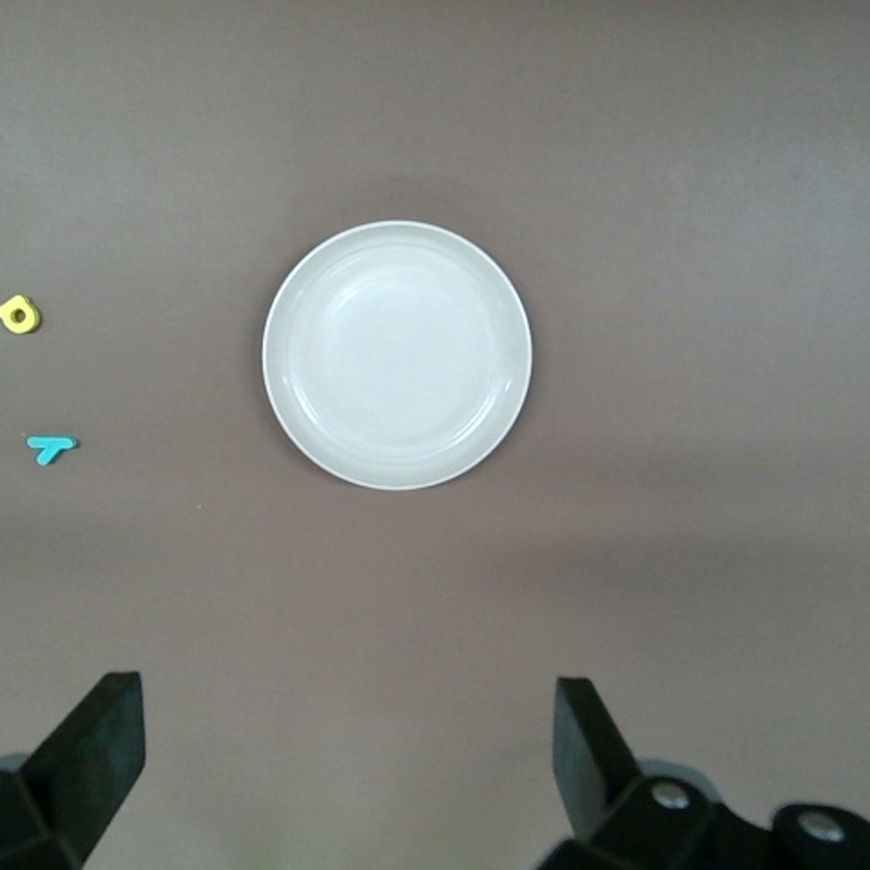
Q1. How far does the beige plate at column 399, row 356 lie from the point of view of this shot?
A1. 53.6 cm

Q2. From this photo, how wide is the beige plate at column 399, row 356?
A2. 20.0 cm

